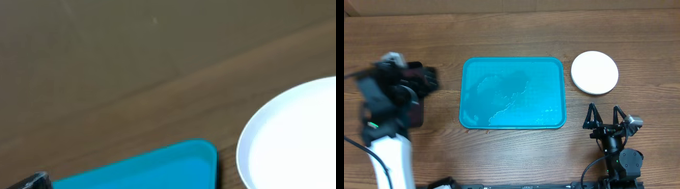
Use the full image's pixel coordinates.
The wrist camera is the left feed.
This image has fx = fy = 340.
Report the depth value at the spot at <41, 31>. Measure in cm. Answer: Its depth is about 67.3 centimeters.
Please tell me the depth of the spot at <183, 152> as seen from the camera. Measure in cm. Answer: The camera is 42.8 centimeters from the spot at <183, 152>.
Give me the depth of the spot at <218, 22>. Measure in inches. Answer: Somewhere near 23.7 inches.
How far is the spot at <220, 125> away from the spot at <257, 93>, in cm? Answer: I'd say 7.5 centimeters.
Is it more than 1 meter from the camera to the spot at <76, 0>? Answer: Nope
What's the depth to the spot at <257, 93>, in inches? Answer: Maybe 18.8 inches.
